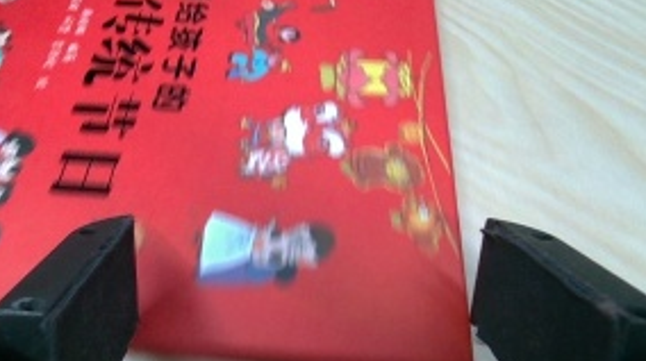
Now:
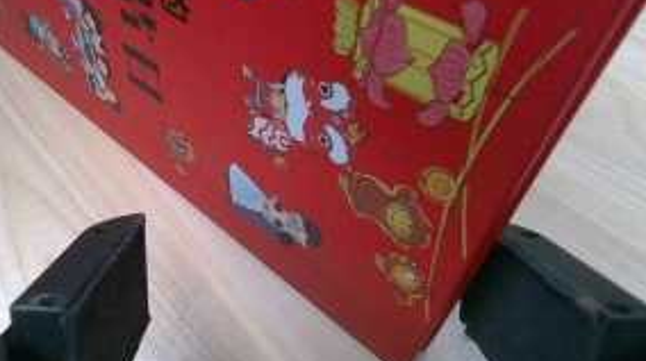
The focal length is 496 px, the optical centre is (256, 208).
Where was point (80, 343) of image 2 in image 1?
on the gripper
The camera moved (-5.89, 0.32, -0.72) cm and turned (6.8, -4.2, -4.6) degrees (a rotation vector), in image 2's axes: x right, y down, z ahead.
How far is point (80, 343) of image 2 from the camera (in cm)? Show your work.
Same point in image 1: it moves with the camera, so can't triangulate
Estimated depth ≈ 6.1 cm
